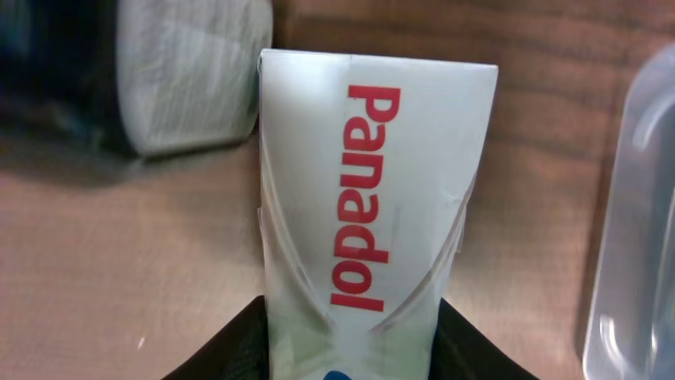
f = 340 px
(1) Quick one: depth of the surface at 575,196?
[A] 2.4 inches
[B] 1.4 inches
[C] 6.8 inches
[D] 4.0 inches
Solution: [D] 4.0 inches
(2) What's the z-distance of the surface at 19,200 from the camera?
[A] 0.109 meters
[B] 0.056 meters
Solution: [A] 0.109 meters
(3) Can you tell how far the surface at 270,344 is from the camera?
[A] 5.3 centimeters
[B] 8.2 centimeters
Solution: [B] 8.2 centimeters
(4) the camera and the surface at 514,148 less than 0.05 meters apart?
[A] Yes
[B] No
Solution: [B] No
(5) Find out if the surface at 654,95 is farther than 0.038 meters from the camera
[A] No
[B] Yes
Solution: [B] Yes
